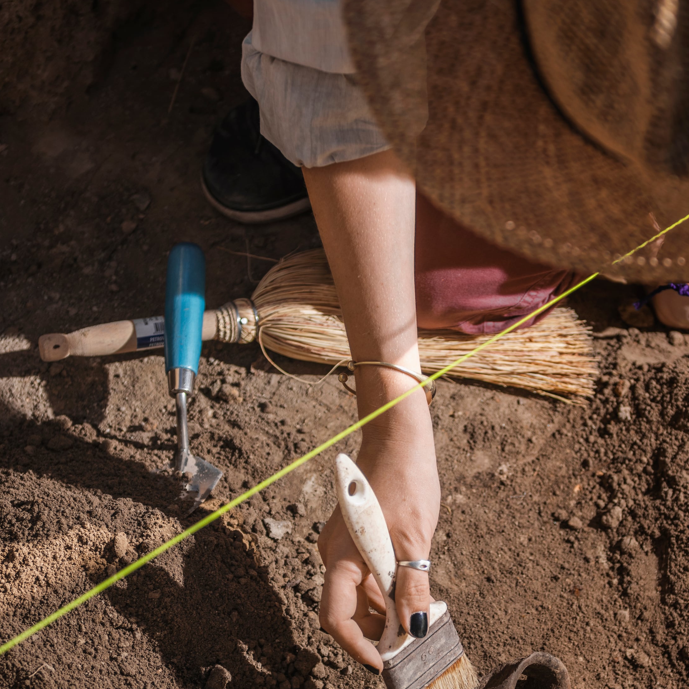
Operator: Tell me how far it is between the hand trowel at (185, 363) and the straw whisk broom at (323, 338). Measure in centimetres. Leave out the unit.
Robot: 12.0
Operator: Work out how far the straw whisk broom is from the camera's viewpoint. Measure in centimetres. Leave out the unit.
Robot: 93.4
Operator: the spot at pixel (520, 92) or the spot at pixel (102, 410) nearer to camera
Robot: spot at pixel (520, 92)
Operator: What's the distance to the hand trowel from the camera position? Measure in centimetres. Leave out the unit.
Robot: 86.5
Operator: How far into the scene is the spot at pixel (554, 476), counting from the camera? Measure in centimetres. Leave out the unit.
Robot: 89.9
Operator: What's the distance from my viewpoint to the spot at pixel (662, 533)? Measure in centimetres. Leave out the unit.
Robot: 84.8
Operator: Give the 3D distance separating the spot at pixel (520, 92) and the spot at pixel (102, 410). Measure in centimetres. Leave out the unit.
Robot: 45.0
